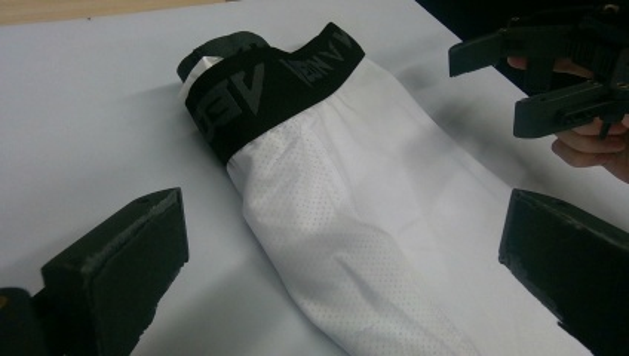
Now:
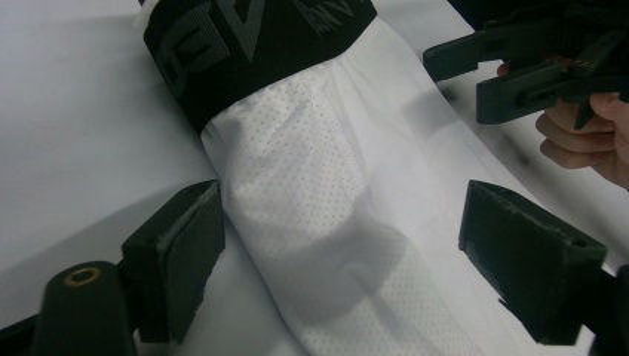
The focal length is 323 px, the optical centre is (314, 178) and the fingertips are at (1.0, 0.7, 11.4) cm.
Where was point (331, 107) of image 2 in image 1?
[318, 139]
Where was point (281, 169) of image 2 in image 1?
[281, 187]
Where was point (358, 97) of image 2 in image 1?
[345, 127]
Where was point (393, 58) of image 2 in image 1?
[381, 89]
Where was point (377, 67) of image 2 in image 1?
[366, 99]
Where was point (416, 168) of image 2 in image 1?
[398, 180]
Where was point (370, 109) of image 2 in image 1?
[357, 135]
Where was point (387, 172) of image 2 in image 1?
[371, 185]
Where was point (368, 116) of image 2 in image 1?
[355, 141]
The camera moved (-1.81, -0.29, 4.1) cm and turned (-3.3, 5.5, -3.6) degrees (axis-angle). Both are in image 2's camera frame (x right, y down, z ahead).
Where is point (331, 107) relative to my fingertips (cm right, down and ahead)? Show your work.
Same point in image 1: (318, 139)
Lens distortion: small
Corrected for the turn = (318, 139) rotated by (3.3, -5.5, 3.6) degrees = (290, 119)
Disparity in x = 290 - 331 = -41 px
Pixels from centre = 290 - 314 = -24 px
Depth = (focal length × move right - pixels from centre × move ahead) / disparity = (323 × (-1.81) - (-24) × 4.1) / (-41) = (-584.63 - (-98.4)) / (-41) = -486.23 / (-41) = 11.9 cm
Right of the camera = (x - centre x) × depth / focal length = (331 - 314) × 11.9 / 323 = 0.6 cm
Down from the camera = (y - centre y) × depth / focal length = (107 - 178) × 11.9 / 323 = -2.6 cm
From the fingertips = (right, down, depth) - fingertips = (0.6, -2.6, 11.9) - (1.0, 0.7, 11.4) = (-0.4, -3.3, 0.5) cm
Would closing now pinch that exact spot? no
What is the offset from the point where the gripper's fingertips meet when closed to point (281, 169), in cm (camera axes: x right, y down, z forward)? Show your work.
Same point in image 1: (281, 187)
Lens distortion: small
Corrected for the turn = (281, 187) rotated by (3.3, -5.5, 3.6) degrees = (249, 165)
Disparity in x = 249 - 281 = -32 px
Pixels from centre = 249 - 314 = -65 px
Depth = (focal length × move right - pixels from centre × move ahead) / disparity = (323 × (-1.81) - (-65) × 4.1) / (-32) = (-584.63 - (-266.5)) / (-32) = -318.13 / (-32) = 9.9 cm
Right of the camera = (x - centre x) × depth / focal length = (281 - 314) × 9.9 / 323 = -1.0 cm
Down from the camera = (y - centre y) × depth / focal length = (169 - 178) × 9.9 / 323 = -0.3 cm
From the fingertips = (right, down, depth) - fingertips = (-1.0, -0.3, 9.9) - (1.0, 0.7, 11.4) = (-2.0, -1.0, -1.5) cm
Would closing now pinch that exact spot? maybe
